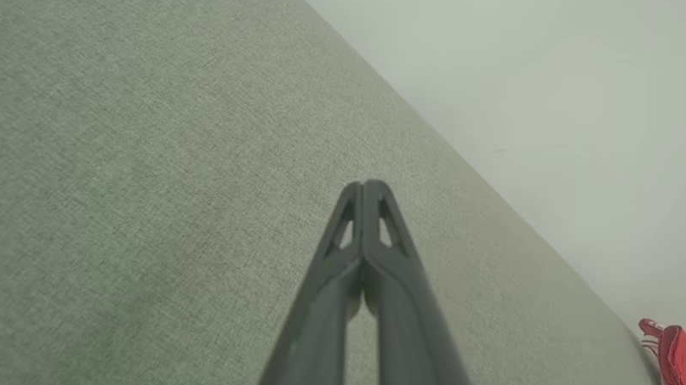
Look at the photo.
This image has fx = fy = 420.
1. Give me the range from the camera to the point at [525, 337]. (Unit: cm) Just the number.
32.7
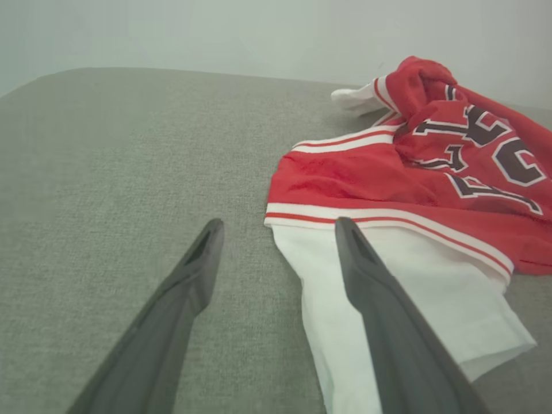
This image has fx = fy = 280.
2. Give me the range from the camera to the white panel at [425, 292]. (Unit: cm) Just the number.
15.5
